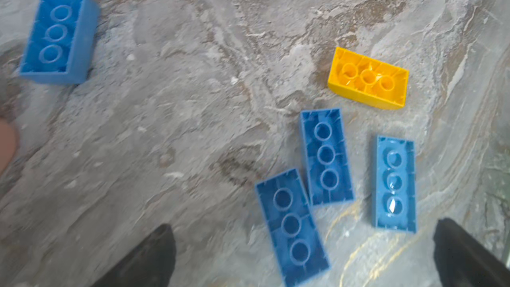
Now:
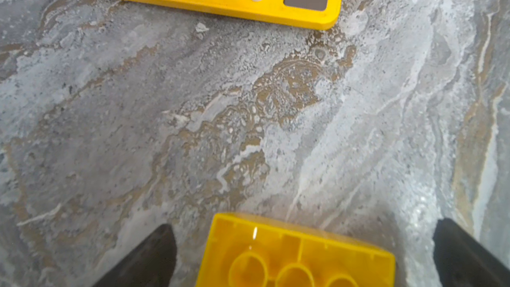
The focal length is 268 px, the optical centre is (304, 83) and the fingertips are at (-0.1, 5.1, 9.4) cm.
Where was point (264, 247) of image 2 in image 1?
[356, 62]
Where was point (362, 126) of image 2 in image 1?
[403, 38]
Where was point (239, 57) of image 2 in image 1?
out of view
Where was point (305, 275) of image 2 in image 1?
[372, 73]
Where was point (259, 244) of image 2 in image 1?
[354, 61]
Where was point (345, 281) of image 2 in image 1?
[388, 78]
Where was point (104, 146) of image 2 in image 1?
[284, 14]
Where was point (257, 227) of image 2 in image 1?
[354, 54]
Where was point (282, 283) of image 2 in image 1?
[363, 75]
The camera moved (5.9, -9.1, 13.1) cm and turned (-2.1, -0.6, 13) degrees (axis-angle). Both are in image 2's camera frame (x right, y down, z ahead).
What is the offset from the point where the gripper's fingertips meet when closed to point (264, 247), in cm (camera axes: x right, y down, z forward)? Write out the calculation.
In image 1: (356, 62)
Lens distortion: small
Without the rotation = (356, 62) rotated by (2.1, 0.6, -13) degrees = (352, 41)
Parallax in y = 41 - 247 = -206 px
Pixels from centre = 41 - 83 = -42 px
Depth = (focal length * move down - pixels from centre * move ahead) / parallax = (268 * (-9.1) - (-42) * 13.1) / (-206) = (-2438.8 - (-550.2)) / (-206) = -1888.6 / (-206) = 9.2 cm
Right of the camera ~ -1.4 cm
Down from the camera ~ 5.2 cm
From the fingertips = (right, down, depth) - fingertips = (-1.4, 5.2, 9.2) - (-0.1, 5.1, 9.4) = (-1.3, 0.1, -0.2) cm
Would closing now pinch that exact spot? yes
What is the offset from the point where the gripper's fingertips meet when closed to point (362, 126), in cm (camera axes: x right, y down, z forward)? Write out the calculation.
In image 1: (403, 38)
Lens distortion: small
Without the rotation = (403, 38) rotated by (2.1, 0.6, -13) degrees = (393, 6)
Parallax in y = 6 - 126 = -120 px
Pixels from centre = 6 - 83 = -77 px
Depth = (focal length * move down - pixels from centre * move ahead) / parallax = (268 * (-9.1) - (-77) * 13.1) / (-120) = (-2438.8 - (-1008.7)) / (-120) = -1430.1 / (-120) = 11.9 cm
Right of the camera = (x - centre x) * depth / focal length = (362 - 304) * 11.9 / 268 = 2.6 cm
Down from the camera = (y - centre y) * depth / focal length = (126 - 83) * 11.9 / 268 = 1.9 cm
From the fingertips = (right, down, depth) - fingertips = (2.6, 1.9, 11.9) - (-0.1, 5.1, 9.4) = (2.7, -3.2, 2.5) cm
Would closing now pinch that exact spot? no
